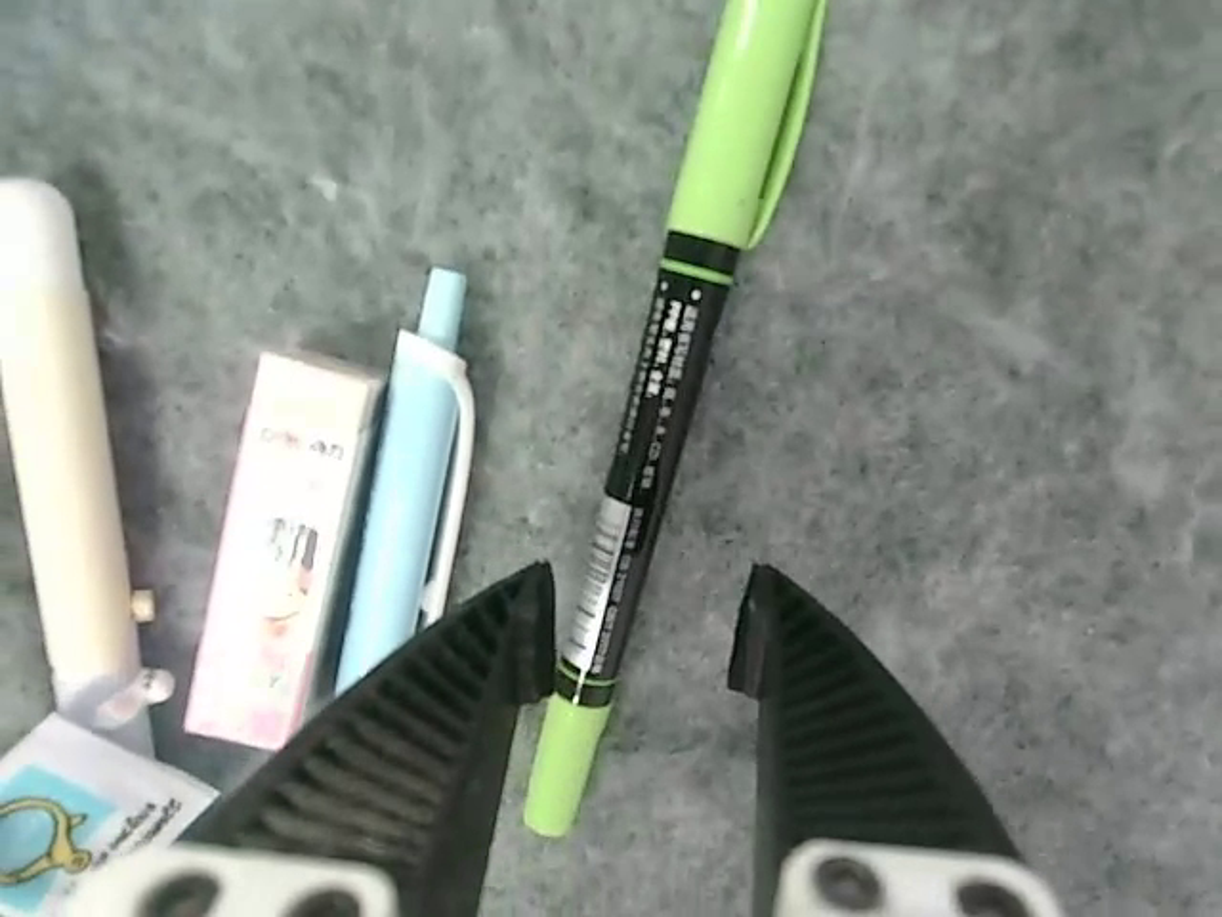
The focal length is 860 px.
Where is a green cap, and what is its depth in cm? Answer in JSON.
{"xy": [575, 726], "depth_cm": 13.9}
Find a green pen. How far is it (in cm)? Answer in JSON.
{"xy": [766, 48], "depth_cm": 11.7}
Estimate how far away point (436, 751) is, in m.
0.09
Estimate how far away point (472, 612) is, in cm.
11.5
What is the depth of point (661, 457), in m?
0.13
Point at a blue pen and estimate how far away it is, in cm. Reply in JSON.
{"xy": [409, 533], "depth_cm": 12.9}
